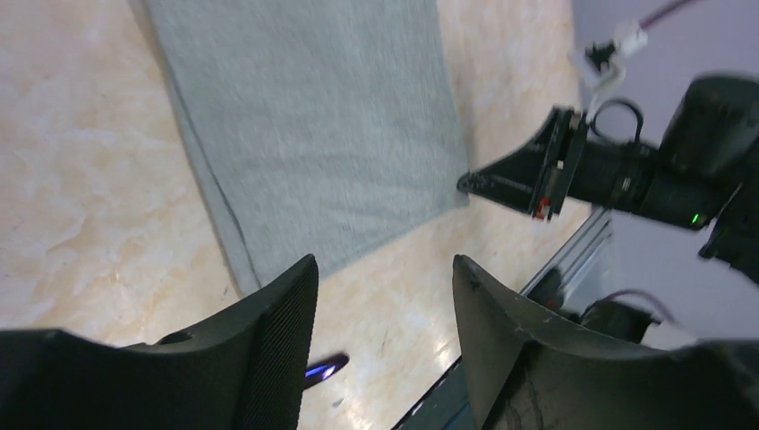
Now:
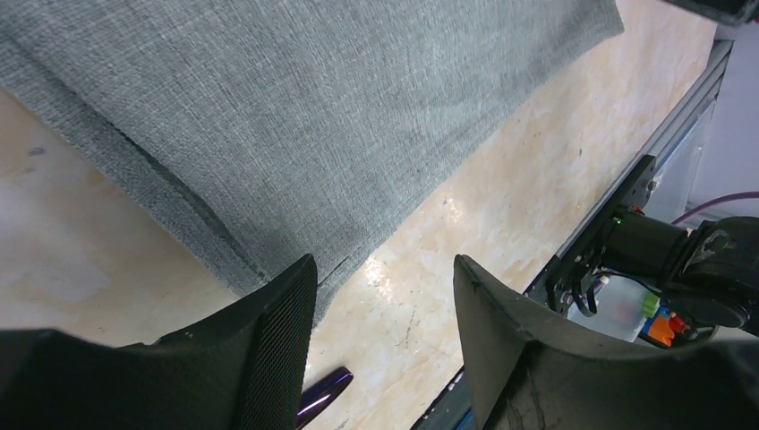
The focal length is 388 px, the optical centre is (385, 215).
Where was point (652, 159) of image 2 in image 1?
[560, 273]
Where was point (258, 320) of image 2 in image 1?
on the gripper
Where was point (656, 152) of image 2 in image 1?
[564, 268]
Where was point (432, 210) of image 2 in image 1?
[398, 266]
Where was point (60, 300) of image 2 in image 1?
[244, 261]
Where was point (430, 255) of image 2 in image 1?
[396, 295]
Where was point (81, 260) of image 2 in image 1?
[255, 247]
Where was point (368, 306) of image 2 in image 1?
[360, 315]
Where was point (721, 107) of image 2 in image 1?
[616, 243]
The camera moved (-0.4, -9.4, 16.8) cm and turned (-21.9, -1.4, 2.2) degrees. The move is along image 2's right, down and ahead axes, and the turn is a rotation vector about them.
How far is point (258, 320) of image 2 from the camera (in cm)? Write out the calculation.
Match in image 1: it moves with the camera, so can't triangulate
Depth: about 8.5 cm
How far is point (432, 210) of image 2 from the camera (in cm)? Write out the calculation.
Match in image 1: (398, 266)
Lens distortion: small
Without the rotation = (398, 266) rotated by (21.9, 1.4, -2.2) degrees = (407, 115)
Disparity in y = 115 - 210 = -95 px
Pixels from centre = 115 - 215 = -100 px
Depth = (focal length * move down - pixels from centre * move ahead) / disparity = (388 * (-9.4) - (-100) * 16.8) / (-95) = (-3647.2 - (-1680)) / (-95) = -1967.2 / (-95) = 20.7 cm
